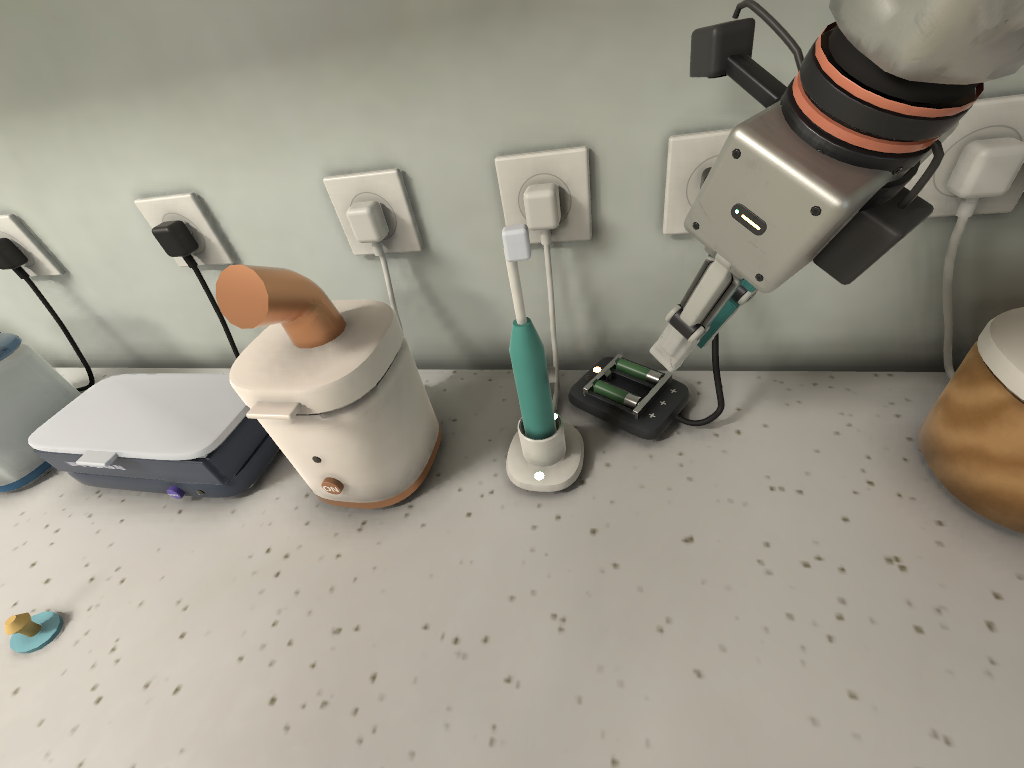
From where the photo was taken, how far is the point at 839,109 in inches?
6.77

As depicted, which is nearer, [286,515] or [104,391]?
[286,515]

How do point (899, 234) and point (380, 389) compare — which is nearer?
point (899, 234)

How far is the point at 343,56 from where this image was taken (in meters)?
0.377

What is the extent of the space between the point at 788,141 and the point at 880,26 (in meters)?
0.042

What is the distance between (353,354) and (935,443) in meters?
0.474

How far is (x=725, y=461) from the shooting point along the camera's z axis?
409mm

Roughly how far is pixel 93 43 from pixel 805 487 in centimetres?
75.0

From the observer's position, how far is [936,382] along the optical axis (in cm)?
43.8

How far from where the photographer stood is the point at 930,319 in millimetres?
432

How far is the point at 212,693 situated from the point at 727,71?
20.77 inches

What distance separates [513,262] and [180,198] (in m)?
0.432

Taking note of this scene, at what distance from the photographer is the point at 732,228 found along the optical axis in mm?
217

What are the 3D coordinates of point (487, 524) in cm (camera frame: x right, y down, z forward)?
(-2.2, 12.6, 40.0)

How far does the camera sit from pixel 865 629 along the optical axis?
0.296 m

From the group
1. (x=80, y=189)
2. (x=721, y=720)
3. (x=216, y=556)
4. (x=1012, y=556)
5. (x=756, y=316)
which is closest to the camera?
(x=721, y=720)

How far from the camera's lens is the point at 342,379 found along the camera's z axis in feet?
1.087

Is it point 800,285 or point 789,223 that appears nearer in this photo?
point 789,223

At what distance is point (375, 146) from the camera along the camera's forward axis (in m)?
0.422

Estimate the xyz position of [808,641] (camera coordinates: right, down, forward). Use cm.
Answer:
(19.7, 17.1, 29.6)

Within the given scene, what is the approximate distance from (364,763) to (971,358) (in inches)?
20.10

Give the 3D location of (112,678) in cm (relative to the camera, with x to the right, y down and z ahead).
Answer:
(-31.5, 23.2, 35.1)

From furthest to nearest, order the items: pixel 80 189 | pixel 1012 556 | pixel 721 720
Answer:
pixel 80 189, pixel 1012 556, pixel 721 720
